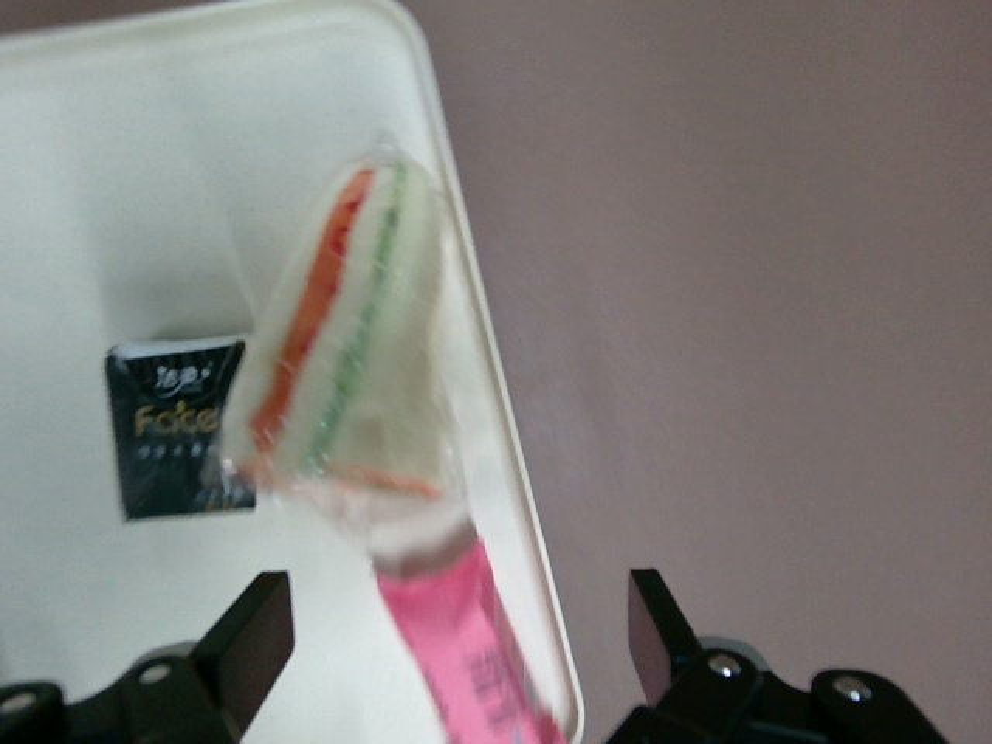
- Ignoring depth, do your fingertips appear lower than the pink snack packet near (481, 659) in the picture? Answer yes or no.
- No.
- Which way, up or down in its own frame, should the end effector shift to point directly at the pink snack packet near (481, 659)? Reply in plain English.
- In the tool frame, pointing straight at the pink snack packet near (481, 659) requires the gripper to move down.
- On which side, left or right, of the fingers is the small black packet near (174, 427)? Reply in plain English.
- Relative to my fingers, the small black packet near (174, 427) is on my left.
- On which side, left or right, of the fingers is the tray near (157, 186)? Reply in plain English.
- Relative to my fingers, the tray near (157, 186) is on my left.
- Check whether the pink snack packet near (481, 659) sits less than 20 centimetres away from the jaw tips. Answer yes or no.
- yes
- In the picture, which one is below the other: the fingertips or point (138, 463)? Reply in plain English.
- In the picture, the fingertips are below point (138, 463).
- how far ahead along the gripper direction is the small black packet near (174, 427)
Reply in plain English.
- The approach-axis offset between the TCP and the small black packet near (174, 427) is 8.9 centimetres.
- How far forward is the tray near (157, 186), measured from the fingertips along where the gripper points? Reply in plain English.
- The along-axis distance from the fingertips to the tray near (157, 186) works out to 12.0 centimetres.
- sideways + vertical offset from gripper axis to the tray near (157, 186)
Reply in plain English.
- Aligning the claw with the tray near (157, 186) in the tool frame takes 14.2 centimetres left and 12.0 centimetres up.
